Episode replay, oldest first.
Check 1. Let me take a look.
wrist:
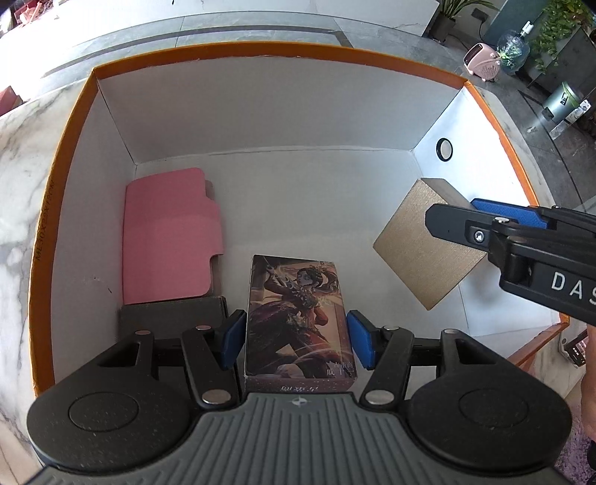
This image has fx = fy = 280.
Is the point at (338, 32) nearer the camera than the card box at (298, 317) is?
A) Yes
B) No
B
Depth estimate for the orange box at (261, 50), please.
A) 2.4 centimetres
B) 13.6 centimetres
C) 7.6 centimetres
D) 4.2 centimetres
B
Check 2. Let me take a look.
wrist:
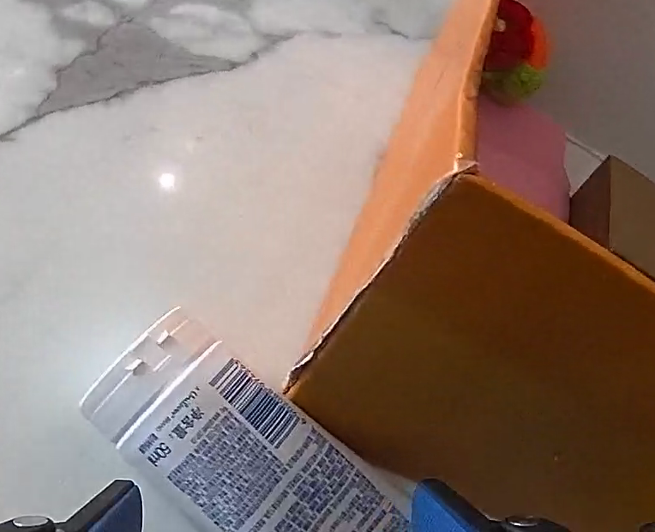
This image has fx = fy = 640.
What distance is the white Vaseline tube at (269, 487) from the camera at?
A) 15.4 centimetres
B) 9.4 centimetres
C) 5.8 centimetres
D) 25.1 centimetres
A
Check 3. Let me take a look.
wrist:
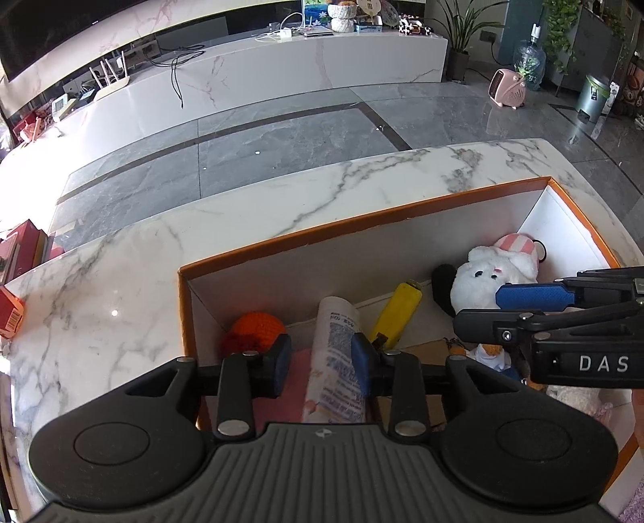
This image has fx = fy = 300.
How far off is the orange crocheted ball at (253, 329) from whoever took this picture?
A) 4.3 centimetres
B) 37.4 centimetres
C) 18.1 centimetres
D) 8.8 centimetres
C
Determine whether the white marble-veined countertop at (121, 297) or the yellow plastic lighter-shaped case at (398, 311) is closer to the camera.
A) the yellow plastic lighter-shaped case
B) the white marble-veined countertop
A
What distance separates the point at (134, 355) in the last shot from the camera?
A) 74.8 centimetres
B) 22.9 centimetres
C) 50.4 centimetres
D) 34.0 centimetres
B
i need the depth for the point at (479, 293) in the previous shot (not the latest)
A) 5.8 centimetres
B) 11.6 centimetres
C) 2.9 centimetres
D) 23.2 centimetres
B
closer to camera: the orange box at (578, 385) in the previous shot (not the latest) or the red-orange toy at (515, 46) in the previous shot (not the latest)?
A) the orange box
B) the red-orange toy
A
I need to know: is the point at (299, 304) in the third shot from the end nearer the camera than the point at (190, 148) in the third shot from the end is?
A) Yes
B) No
A
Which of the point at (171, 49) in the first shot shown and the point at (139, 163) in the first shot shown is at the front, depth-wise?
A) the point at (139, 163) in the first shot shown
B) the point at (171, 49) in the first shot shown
B
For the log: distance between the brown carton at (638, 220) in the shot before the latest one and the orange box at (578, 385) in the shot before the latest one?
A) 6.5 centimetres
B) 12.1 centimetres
B
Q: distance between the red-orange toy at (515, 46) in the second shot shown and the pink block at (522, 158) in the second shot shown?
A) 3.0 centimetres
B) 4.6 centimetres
B
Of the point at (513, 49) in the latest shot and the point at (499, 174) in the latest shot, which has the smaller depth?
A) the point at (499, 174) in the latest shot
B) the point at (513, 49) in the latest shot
A
